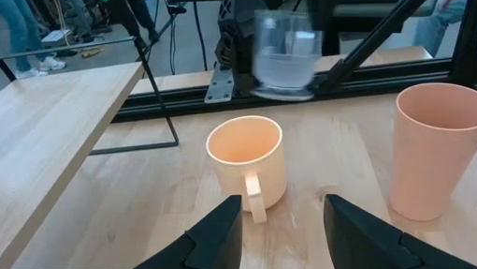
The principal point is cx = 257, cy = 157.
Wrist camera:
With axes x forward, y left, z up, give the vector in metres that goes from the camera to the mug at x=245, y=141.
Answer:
(0.376, 0.014, 0.019)
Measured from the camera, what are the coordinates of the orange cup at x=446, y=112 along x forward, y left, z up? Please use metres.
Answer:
(0.293, -0.185, 0.043)
